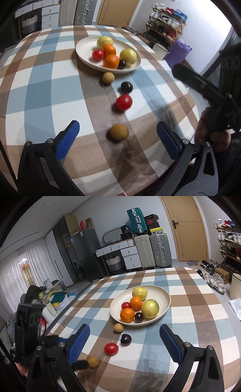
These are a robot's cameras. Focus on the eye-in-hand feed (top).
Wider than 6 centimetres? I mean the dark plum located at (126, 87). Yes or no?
no
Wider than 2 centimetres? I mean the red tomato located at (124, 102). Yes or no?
yes
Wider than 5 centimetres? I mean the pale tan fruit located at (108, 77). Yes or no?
no
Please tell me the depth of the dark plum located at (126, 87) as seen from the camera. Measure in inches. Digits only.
8.4
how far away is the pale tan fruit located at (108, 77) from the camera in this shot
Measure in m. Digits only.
0.209
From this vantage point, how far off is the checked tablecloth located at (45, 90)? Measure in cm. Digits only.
16.2
